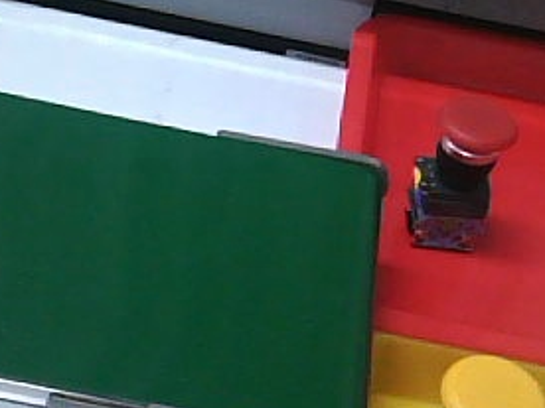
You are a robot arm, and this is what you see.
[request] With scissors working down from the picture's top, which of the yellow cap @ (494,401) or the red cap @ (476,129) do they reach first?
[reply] the red cap
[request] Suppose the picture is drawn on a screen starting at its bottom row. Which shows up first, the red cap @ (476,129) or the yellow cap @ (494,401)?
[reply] the yellow cap
